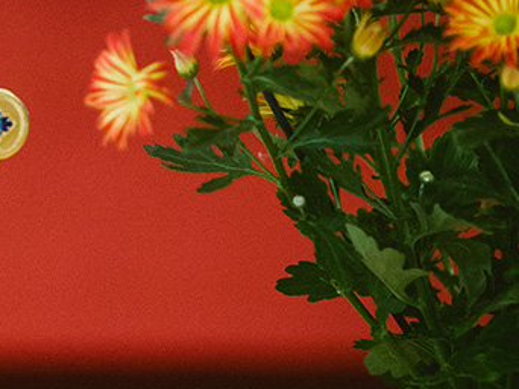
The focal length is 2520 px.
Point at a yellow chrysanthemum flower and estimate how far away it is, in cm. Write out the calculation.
Pixel: (125, 91)
Edges: (123, 32), (125, 146)
Apparent span = sqrt((125 - 123)^2 + (146 - 32)^2) = 114 px
Physical span: about 3.9 cm
Depth = focal length * physical span / apparent span = 2520 * 3.9 / 114 = 86.2 cm
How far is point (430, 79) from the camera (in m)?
0.85
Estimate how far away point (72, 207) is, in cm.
121.7
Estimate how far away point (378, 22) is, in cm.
83.4
